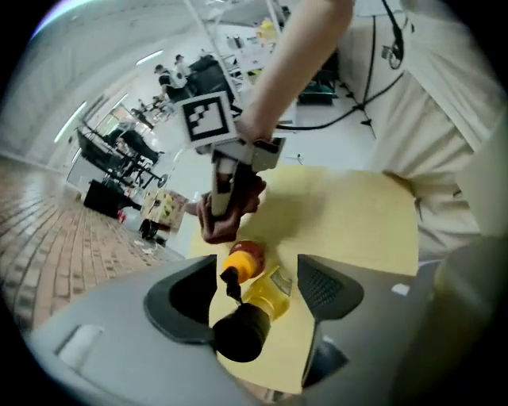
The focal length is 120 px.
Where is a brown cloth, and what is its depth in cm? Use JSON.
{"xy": [217, 230], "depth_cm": 19.9}
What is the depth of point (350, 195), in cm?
23.9
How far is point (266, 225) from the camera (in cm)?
27.4
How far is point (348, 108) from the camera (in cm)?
131.6
